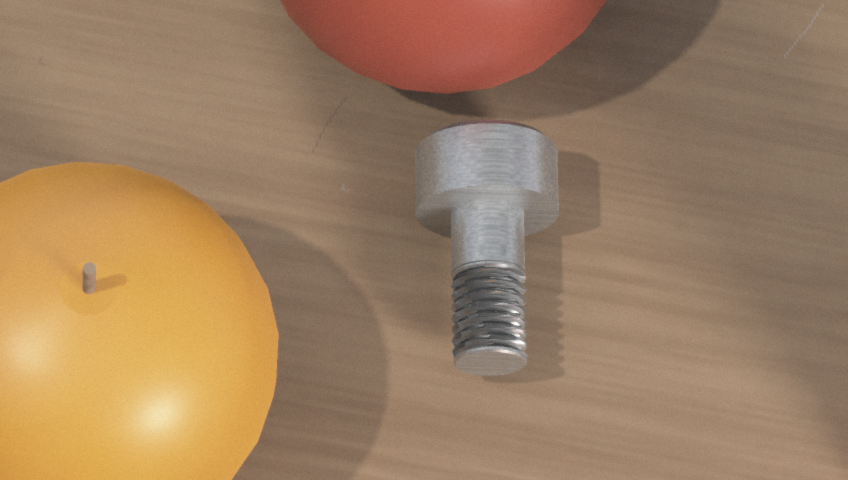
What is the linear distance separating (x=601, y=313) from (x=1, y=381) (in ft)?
0.48

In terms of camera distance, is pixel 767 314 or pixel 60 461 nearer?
pixel 60 461

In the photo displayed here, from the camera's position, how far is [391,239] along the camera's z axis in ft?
2.38

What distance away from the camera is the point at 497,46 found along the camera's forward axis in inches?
27.31

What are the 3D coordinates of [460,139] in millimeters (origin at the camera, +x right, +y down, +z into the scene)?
(8, -21, 704)

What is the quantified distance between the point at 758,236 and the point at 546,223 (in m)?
0.05

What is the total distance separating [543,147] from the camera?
70.9cm

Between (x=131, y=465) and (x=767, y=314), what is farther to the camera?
(x=767, y=314)

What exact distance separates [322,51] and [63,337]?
0.13 metres

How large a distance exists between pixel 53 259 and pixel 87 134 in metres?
0.09

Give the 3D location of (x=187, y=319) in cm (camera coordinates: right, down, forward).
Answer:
(-4.5, 1.5, 64.2)

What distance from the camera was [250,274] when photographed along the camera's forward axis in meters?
0.66

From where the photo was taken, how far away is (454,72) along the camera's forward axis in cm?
69.9

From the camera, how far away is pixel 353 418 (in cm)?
70.9

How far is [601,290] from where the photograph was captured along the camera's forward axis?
28.57 inches

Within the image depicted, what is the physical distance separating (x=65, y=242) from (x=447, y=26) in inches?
3.78

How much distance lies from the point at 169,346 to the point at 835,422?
159mm

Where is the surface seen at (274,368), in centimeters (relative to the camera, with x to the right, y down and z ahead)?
(-3.0, 2.5, 66.6)

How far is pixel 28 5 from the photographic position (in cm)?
73.8

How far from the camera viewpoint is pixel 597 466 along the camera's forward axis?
710 millimetres

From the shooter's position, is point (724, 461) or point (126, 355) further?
point (724, 461)
